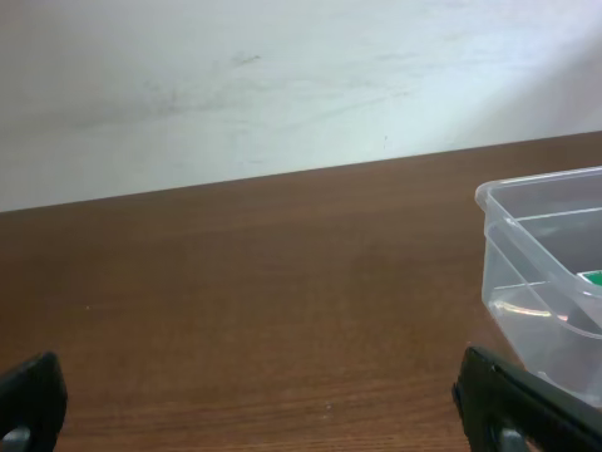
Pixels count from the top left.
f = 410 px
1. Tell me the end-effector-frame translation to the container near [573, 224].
0.235 m right, then 0.060 m down, then 0.205 m forward
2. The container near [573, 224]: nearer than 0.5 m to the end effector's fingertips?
yep
